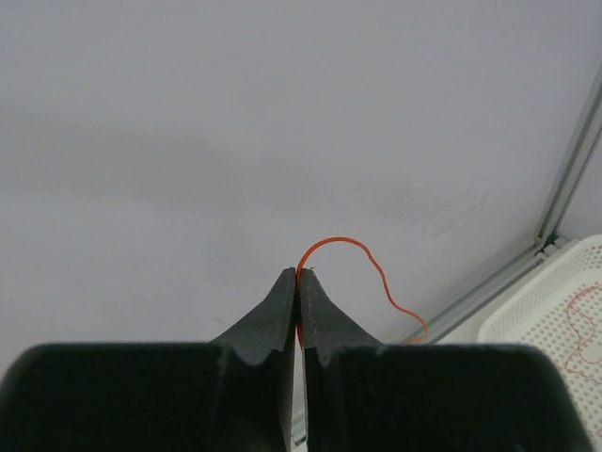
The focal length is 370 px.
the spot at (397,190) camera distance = 17 inches
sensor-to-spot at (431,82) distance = 14 inches
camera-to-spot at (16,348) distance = 12 inches
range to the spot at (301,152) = 13 inches
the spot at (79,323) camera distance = 13 inches
